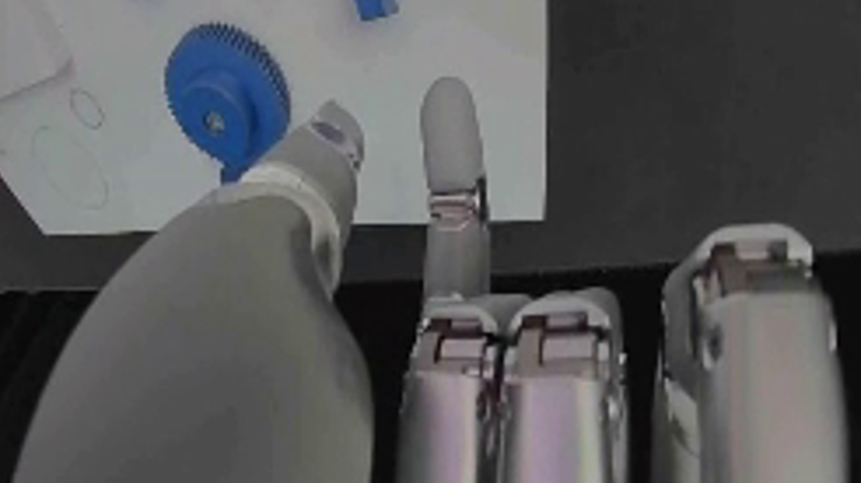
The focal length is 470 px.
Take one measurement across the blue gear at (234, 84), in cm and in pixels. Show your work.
True size ~ 5.0 cm
Opposite edges: (182, 132), (268, 55)
Apparent size = sqrt((268 - 182)**2 + (132 - 55)**2) = 115 px
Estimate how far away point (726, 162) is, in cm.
18.4
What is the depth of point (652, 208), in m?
0.210
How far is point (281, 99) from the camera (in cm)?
19.6
